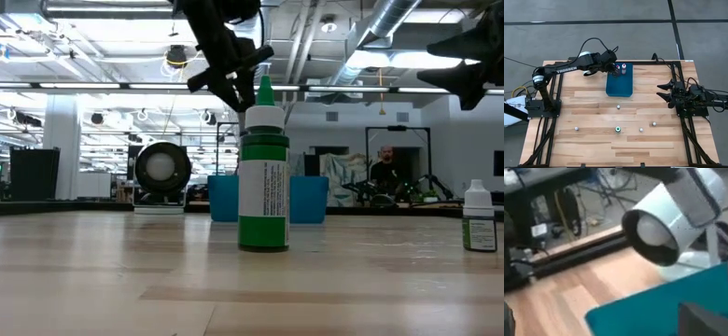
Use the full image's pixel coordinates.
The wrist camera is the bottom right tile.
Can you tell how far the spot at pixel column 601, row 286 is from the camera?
0.673 meters.
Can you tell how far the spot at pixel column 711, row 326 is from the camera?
0.091 meters.
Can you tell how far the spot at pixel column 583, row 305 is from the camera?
0.620 meters.
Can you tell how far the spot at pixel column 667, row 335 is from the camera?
0.483 meters.
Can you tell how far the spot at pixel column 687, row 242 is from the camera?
0.564 meters.
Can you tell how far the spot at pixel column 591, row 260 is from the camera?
0.804 meters.
